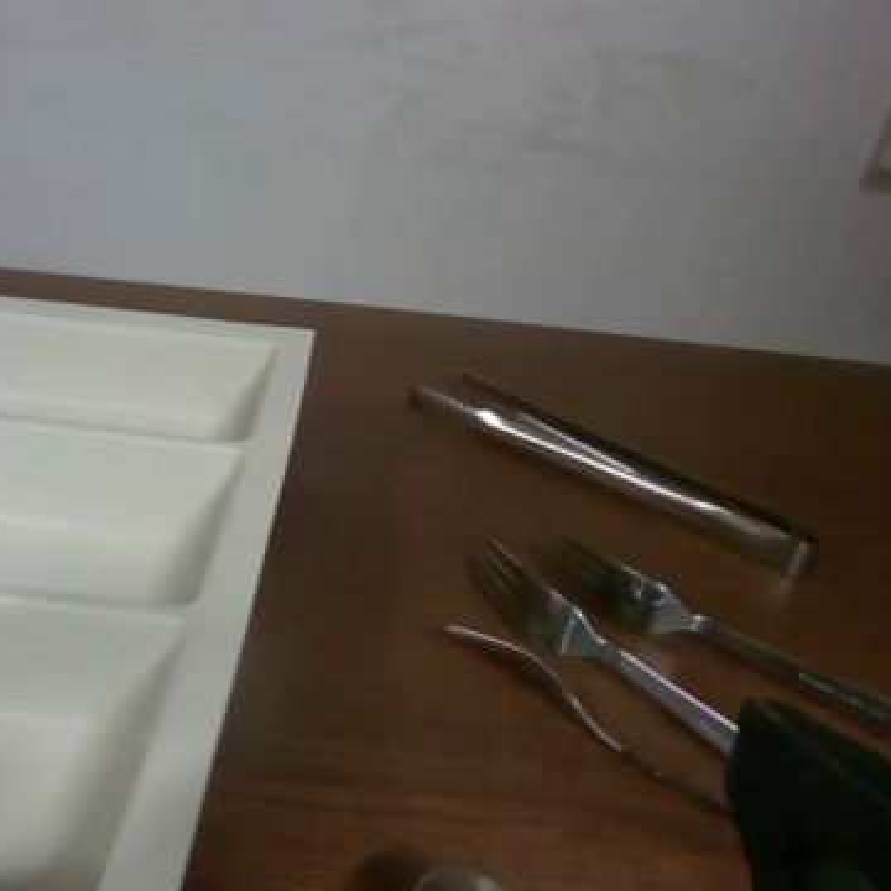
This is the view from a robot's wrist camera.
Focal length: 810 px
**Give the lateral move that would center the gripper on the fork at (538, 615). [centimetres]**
8.3 cm to the right

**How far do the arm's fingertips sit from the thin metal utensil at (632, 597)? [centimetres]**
approximately 28.0 cm

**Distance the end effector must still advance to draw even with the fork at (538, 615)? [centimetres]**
approximately 20.4 cm

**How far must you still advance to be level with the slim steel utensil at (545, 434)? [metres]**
approximately 0.347 m

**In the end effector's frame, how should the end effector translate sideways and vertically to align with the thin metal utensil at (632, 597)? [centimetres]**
12.5 cm to the right, 13.2 cm down

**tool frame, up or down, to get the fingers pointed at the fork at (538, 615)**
down

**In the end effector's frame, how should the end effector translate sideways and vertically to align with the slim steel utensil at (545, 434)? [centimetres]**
11.6 cm to the right, 11.4 cm down

